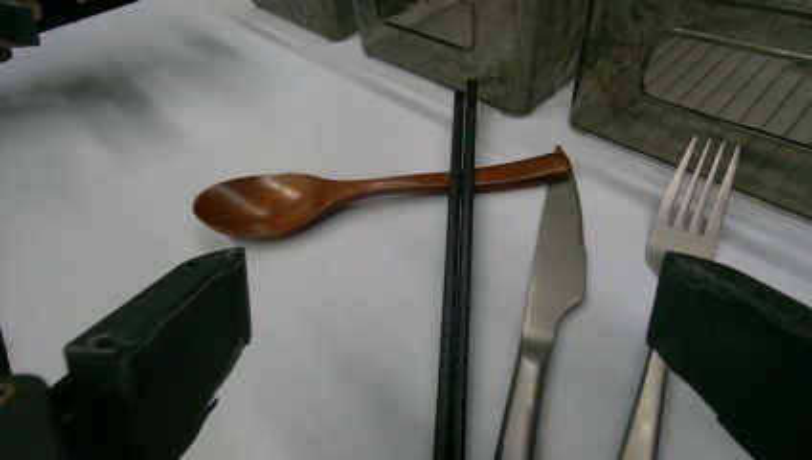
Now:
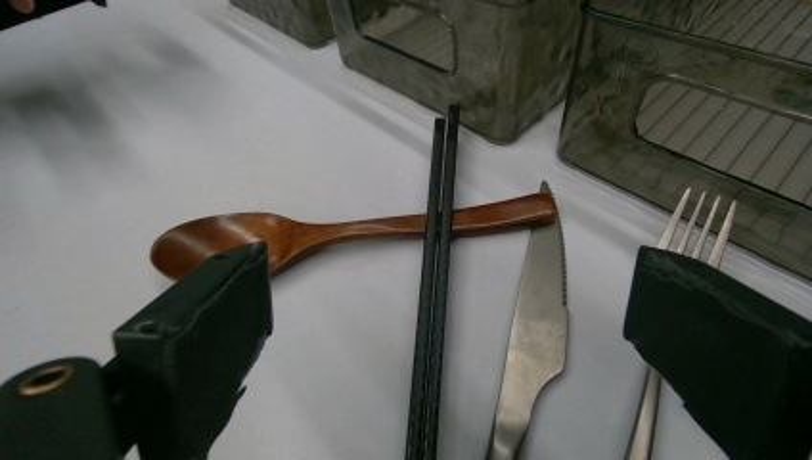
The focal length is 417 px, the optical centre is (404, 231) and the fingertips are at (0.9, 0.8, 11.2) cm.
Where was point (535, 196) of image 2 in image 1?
[550, 155]
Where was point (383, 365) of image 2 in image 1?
[414, 300]
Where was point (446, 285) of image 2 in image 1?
[470, 235]
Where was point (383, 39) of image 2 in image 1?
[405, 25]
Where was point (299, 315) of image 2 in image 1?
[331, 263]
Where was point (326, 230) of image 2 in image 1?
[357, 186]
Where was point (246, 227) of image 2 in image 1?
[281, 185]
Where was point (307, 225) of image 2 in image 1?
[338, 182]
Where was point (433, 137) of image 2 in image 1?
[453, 108]
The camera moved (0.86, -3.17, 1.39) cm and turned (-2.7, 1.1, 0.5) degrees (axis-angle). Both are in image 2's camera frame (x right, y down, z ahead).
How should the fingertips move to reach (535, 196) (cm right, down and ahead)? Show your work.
In image 1: (550, 155)
Lens distortion: small
Corrected for the turn = (550, 155) rotated by (2.7, -1.1, -0.5) degrees = (542, 134)
Disparity in y = 134 - 196 = -62 px
Pixels from centre = 134 - 231 = -97 px
Depth = (focal length * move down - pixels from centre * move ahead) / disparity = (417 * (-3.17) - (-97) * 1.39) / (-62) = (-1321.89 - (-134.83)) / (-62) = -1187.06 / (-62) = 19.1 cm
Right of the camera = (x - centre x) * depth / focal length = (535 - 404) * 19.1 / 417 = 6.0 cm
Down from the camera = (y - centre y) * depth / focal length = (196 - 231) * 19.1 / 417 = -1.6 cm
Offset = (right, down, depth) - fingertips = (6.0, -1.6, 19.1) - (0.9, 0.8, 11.2) = (5.1, -2.4, 7.9) cm
Between the fingers? no
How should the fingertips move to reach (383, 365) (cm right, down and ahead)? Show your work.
In image 1: (414, 300)
Lens distortion: small
Corrected for the turn = (414, 300) rotated by (2.7, -1.1, -0.5) degrees = (406, 280)
Disparity in y = 280 - 365 = -85 px
Pixels from centre = 280 - 231 = 49 px
Depth = (focal length * move down - pixels from centre * move ahead) / disparity = (417 * (-3.17) - 49 * 1.39) / (-85) = (-1321.89 - 68.11) / (-85) = -1390 / (-85) = 16.4 cm
Right of the camera = (x - centre x) * depth / focal length = (383 - 404) * 16.4 / 417 = -0.8 cm
Down from the camera = (y - centre y) * depth / focal length = (365 - 231) * 16.4 / 417 = 5.3 cm
Offset = (right, down, depth) - fingertips = (-0.8, 5.3, 16.4) - (0.9, 0.8, 11.2) = (-1.7, 4.5, 5.2) cm
Between the fingers? no
